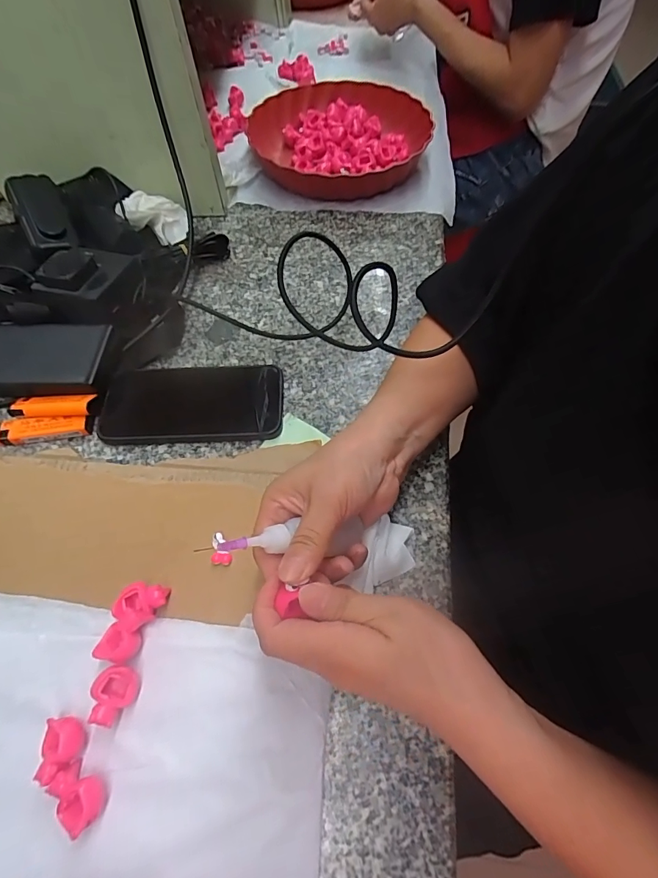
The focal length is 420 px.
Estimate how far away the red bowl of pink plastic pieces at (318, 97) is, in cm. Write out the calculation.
Endpoints: (246, 137), (432, 137)
True size ≈ 25.7 cm
Size in pixels = 432 - 246 = 186 px
Depth = focal length × true size / size in pixels = 420 × 25.7 / 186 = 58.0 cm
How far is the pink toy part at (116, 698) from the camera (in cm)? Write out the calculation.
Endpoints: (111, 665), (111, 727)
True size ≈ 3.8 cm
Size in pixels = 727 - 665 = 62 px
Depth = focal length × true size / size in pixels = 420 × 3.8 / 62 = 25.7 cm
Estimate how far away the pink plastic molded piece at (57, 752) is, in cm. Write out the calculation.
Endpoints: (64, 716), (46, 788)
True size ≈ 4.4 cm
Size in pixels = √((64 - 46)² + (788 - 716)²) = 74 px
Depth = focal length × true size / size in pixels = 420 × 4.4 / 74 = 25.0 cm
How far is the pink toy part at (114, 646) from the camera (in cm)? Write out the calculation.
Endpoints: (100, 639), (138, 651)
True size ≈ 2.6 cm
Size in pixels = √((138 - 100)² + (651 - 639)²) = 40 px
Depth = focal length × true size / size in pixels = 420 × 2.6 / 40 = 27.3 cm
